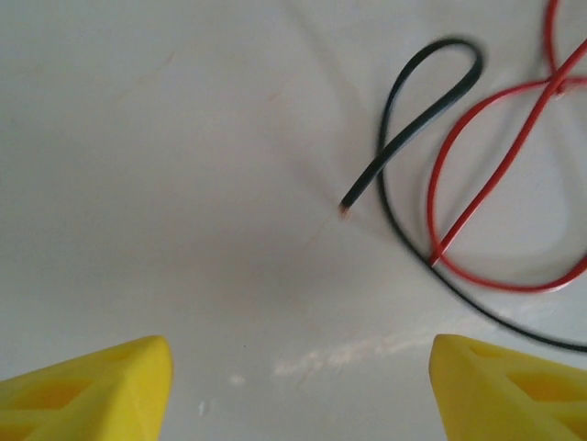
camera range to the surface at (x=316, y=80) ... 13.7 centimeters
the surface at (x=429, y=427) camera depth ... 15.1 centimeters
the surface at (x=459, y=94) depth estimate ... 13.6 centimeters
